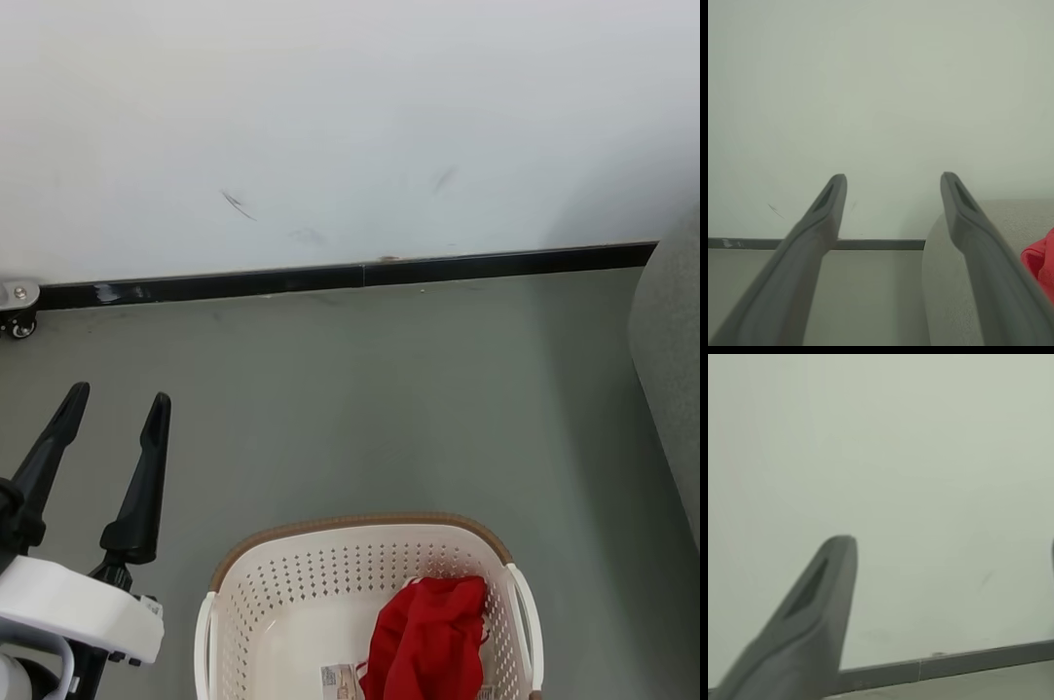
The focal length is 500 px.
From the look of it, the surface at 921,649 is 0.872 metres from the camera.
The actual distance between the surface at 1025,527 and the surface at 998,662 is close to 0.282 metres.
Between the surface at 998,662 and the surface at 1025,527, the greater distance from the camera belongs to the surface at 998,662.
